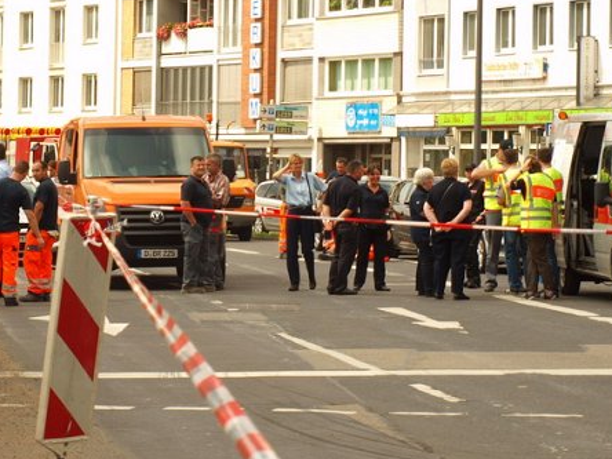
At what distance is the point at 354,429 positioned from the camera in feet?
42.4

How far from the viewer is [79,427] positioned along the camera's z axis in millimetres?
9961

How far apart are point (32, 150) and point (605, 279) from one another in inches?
552

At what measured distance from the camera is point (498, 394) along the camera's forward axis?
15.0 meters

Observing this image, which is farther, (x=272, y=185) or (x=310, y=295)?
(x=272, y=185)

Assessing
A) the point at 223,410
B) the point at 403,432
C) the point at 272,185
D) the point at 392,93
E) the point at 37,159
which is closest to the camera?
the point at 223,410

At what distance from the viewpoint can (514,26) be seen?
2490 inches

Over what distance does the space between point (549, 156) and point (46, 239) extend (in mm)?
6510

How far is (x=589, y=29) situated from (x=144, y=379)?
45.6 metres

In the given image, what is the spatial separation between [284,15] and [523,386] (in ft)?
195

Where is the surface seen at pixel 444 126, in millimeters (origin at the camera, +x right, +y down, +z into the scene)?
(4379, -3268, 66138)

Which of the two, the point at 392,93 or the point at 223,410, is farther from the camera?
the point at 392,93

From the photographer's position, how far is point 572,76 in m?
60.8

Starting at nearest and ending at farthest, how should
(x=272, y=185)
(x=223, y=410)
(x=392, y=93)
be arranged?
(x=223, y=410), (x=272, y=185), (x=392, y=93)

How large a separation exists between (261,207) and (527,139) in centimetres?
1394

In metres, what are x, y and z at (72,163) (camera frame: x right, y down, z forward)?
(-3.32, -0.94, 29.67)

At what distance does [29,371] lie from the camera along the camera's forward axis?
54.0ft

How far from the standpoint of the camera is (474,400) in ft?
48.0

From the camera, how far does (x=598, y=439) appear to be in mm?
12454

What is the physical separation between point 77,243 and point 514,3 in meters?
54.1

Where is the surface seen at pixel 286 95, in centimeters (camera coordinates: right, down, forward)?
(-71, -477, 7450)

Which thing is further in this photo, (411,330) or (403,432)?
(411,330)

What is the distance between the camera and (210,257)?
2781 cm
